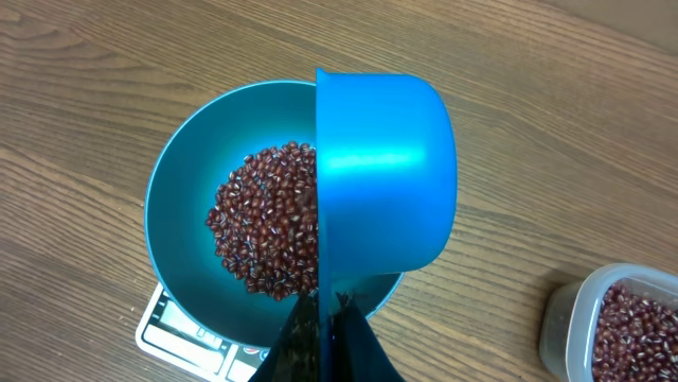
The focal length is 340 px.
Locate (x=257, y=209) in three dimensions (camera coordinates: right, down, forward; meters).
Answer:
(-0.059, 0.015, 0.259)

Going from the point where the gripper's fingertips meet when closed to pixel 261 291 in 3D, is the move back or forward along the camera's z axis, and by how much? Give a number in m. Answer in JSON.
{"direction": "forward", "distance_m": 0.157}

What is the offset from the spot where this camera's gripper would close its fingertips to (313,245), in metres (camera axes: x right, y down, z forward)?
(-0.017, 0.007, 0.160)

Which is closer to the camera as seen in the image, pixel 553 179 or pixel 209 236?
pixel 209 236

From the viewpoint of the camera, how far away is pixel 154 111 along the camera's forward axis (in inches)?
12.77

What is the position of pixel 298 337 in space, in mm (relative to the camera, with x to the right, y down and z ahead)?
(-8, 29, 68)

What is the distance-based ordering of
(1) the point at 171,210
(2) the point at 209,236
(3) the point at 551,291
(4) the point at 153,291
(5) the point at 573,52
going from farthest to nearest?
(5) the point at 573,52
(3) the point at 551,291
(4) the point at 153,291
(2) the point at 209,236
(1) the point at 171,210

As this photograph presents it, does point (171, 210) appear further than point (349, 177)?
Yes

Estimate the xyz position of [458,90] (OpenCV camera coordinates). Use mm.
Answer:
(126, -101, 353)

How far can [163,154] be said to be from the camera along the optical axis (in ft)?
0.692

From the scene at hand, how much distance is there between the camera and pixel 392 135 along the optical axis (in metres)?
0.094

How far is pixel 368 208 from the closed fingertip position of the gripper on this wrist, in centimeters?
3.1

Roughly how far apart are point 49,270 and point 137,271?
0.236 feet

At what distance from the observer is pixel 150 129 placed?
1.050 ft

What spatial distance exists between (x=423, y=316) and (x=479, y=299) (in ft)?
0.177

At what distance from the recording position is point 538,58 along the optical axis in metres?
0.369

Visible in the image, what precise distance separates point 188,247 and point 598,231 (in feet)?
1.202

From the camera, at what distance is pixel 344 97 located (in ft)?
0.320

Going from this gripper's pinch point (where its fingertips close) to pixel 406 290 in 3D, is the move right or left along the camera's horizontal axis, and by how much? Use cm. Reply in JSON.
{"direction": "right", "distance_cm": 6.2}

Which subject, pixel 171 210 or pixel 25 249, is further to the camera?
pixel 25 249

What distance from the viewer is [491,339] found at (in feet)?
0.981

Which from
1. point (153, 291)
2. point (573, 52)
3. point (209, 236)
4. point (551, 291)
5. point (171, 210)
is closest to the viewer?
point (171, 210)

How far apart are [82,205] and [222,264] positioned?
0.508 ft

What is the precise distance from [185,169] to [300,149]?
8.7cm

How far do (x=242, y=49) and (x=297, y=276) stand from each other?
0.235 meters

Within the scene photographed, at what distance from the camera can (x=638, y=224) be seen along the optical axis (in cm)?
33.4

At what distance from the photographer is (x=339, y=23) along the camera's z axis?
361 mm
